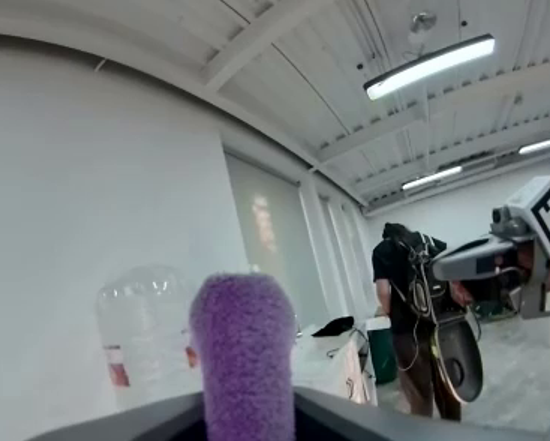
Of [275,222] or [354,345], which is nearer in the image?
[354,345]

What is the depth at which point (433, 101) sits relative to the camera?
2275 millimetres

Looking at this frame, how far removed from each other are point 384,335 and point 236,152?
7.116 ft

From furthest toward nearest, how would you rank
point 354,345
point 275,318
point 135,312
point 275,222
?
1. point 275,222
2. point 354,345
3. point 135,312
4. point 275,318

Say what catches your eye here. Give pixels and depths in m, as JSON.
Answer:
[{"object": "bottle", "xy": [141, 329], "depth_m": 0.403}, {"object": "cloth", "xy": [246, 386], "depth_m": 0.057}]

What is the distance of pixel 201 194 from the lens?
1.389 m

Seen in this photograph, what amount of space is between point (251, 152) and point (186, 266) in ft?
4.955

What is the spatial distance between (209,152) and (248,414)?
1723 millimetres

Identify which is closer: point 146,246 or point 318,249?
point 146,246

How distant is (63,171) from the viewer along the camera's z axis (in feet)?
2.522

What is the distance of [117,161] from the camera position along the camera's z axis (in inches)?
39.57

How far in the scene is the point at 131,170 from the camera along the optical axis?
3.449 ft

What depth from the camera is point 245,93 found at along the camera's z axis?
196.9 cm

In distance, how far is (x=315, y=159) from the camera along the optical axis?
2947 millimetres

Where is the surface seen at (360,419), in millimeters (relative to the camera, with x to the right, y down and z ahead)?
(31, 66, 56)

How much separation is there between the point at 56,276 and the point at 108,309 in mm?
459

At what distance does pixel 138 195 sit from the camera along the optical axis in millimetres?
1032

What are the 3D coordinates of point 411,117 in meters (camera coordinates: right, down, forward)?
(1.557, -1.247, 2.435)
